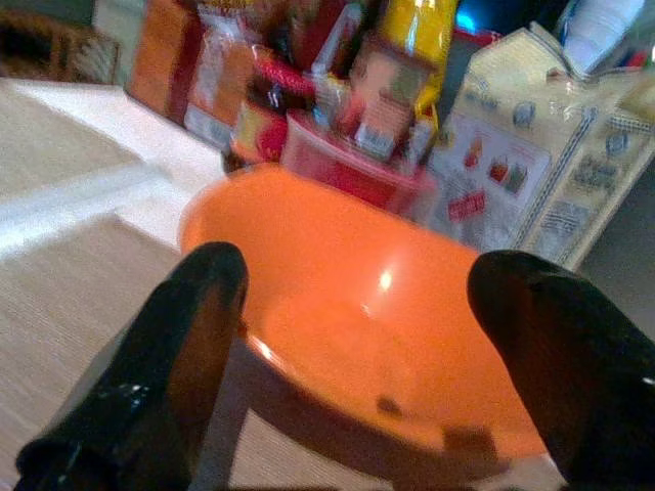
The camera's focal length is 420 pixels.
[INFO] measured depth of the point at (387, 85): 0.304 m
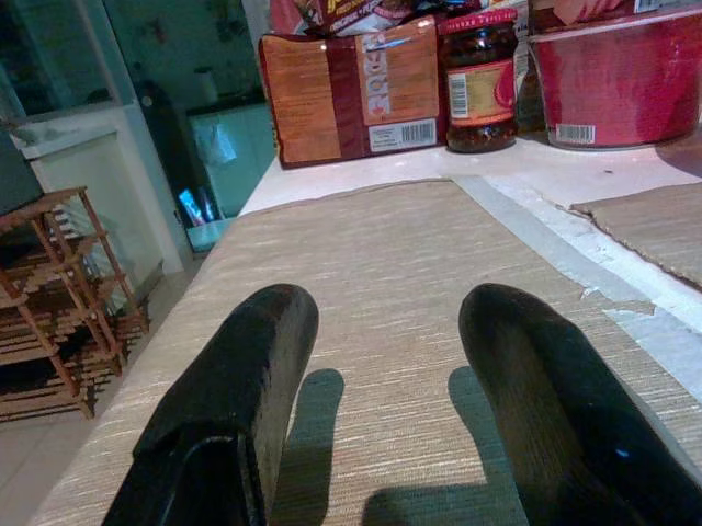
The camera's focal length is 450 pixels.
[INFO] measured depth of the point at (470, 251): 0.220 m
